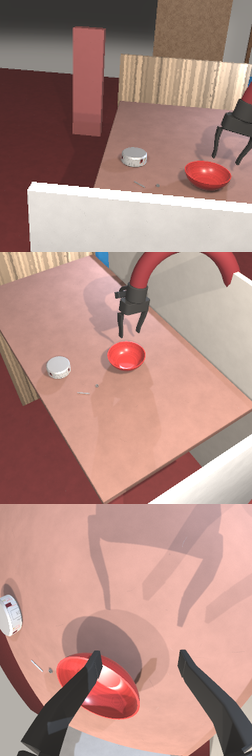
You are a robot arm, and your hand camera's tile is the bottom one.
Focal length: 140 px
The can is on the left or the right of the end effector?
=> Pretty sure it's left.
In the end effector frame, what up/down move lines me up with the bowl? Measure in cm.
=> Move 11.0 cm down.
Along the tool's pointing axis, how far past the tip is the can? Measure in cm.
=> About 6.8 cm, forward only.
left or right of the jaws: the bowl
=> That's left.
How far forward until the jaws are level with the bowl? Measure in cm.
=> It's 6.5 cm.
